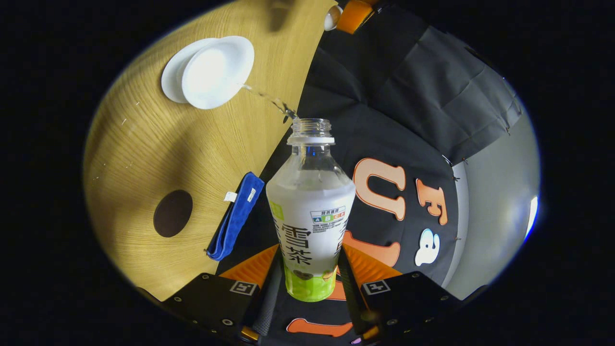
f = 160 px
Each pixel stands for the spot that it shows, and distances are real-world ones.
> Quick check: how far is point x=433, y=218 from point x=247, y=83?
Around 105.1 cm
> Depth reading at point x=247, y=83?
Around 24.4 cm
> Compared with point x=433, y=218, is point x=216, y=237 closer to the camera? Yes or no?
Yes
